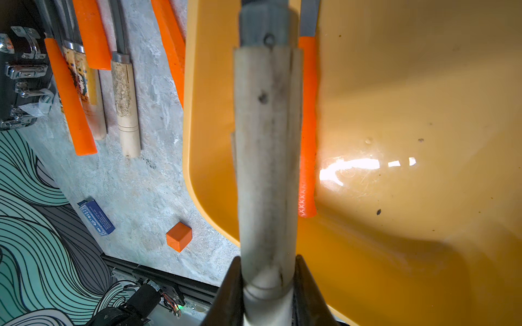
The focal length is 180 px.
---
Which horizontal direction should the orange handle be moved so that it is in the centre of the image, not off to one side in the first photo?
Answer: Right
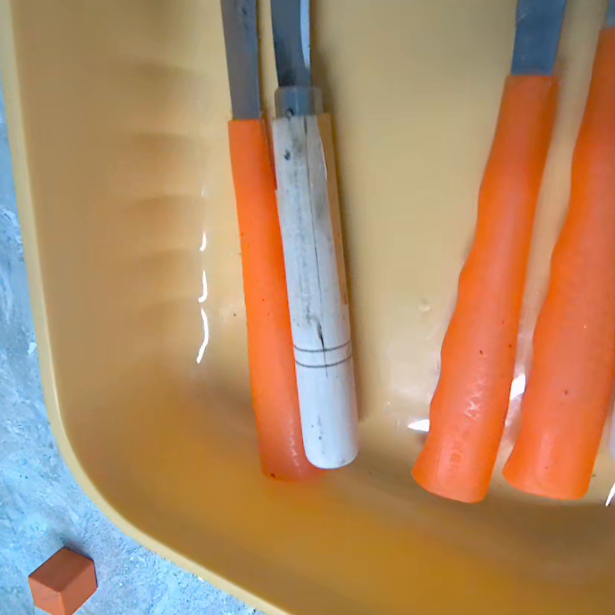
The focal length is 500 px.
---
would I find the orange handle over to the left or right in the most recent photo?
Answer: Right
